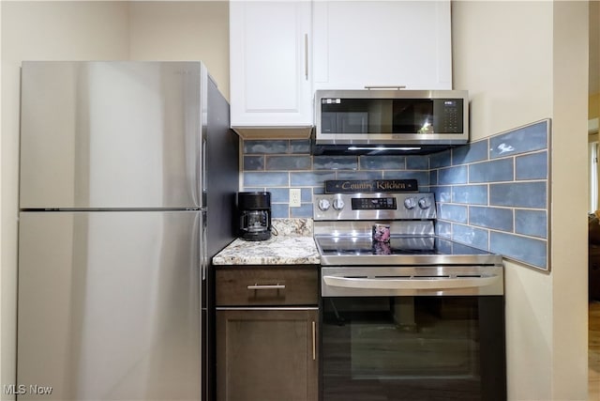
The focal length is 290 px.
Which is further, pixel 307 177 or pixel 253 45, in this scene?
pixel 307 177

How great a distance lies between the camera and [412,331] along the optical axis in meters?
1.21

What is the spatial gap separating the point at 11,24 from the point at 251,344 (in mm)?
1553

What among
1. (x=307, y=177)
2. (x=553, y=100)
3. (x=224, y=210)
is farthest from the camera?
(x=307, y=177)

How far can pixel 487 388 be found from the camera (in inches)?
47.7

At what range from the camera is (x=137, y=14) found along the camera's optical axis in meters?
1.89

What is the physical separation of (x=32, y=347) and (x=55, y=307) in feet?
0.57

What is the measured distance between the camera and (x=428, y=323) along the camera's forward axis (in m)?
1.21

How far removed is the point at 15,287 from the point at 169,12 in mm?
1765

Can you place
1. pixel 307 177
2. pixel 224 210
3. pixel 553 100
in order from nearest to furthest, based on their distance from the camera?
1. pixel 553 100
2. pixel 224 210
3. pixel 307 177

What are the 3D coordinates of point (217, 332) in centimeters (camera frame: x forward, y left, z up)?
(124, 36, -57)

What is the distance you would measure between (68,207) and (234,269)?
2.25 feet

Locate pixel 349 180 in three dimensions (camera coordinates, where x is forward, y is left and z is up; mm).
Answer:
(1870, -318, 127)

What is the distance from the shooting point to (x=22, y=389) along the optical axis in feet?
3.65

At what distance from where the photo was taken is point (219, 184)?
55.5 inches

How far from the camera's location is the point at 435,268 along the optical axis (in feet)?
3.98

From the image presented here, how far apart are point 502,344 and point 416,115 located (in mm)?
1088

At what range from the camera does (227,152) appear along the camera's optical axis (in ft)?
5.12

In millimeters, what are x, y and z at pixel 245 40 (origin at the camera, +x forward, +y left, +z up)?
(1526, 289, 841)

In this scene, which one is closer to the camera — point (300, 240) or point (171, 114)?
point (171, 114)

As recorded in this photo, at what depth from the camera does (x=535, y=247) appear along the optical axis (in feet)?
3.42

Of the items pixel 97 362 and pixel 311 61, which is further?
pixel 311 61

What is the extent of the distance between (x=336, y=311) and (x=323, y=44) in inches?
52.5
